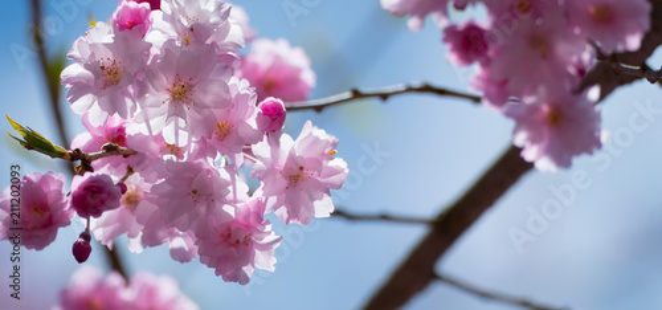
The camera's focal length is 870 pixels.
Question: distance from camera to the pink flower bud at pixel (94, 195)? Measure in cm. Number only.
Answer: 34.8

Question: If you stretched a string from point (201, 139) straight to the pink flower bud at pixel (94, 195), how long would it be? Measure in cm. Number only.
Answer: 4.8

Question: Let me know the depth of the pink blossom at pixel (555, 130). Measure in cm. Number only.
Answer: 32.9

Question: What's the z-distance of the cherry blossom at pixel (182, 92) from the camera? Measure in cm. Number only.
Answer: 34.7

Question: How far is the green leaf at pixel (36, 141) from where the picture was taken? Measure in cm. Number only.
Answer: 34.6

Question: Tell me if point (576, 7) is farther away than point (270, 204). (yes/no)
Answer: No.

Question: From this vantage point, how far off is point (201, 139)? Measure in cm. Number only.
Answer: 35.2

